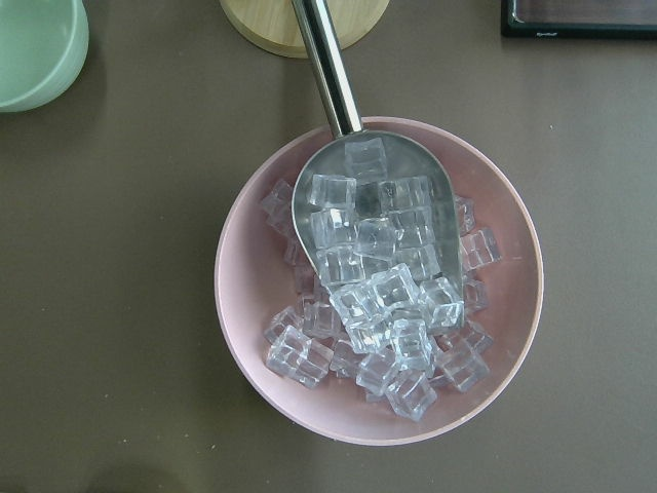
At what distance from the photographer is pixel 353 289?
305 millimetres

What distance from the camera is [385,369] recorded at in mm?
313

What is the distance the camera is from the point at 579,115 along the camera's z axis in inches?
15.52

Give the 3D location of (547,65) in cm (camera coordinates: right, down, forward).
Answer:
(18.3, -15.0, 39.6)

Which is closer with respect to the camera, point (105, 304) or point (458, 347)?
point (458, 347)

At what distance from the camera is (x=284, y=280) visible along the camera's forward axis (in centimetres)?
37.8

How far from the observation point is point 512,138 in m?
0.396

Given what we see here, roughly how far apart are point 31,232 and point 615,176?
0.495 meters

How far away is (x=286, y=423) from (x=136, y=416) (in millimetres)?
128

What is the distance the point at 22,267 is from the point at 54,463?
0.169 meters

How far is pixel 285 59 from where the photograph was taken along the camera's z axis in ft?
1.317

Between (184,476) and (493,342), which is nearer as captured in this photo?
(493,342)

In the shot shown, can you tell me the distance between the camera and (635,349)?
388mm

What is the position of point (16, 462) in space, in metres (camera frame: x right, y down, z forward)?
(-0.266, 0.186, 0.402)

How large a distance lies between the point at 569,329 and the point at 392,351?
0.579ft

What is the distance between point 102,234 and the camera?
0.403 m

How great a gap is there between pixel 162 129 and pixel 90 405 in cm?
24.2

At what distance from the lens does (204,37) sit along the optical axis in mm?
404

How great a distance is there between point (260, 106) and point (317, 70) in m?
0.137

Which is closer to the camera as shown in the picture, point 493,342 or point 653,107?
point 493,342

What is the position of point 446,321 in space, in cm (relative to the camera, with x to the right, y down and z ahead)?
(7.6, 5.0, 30.6)
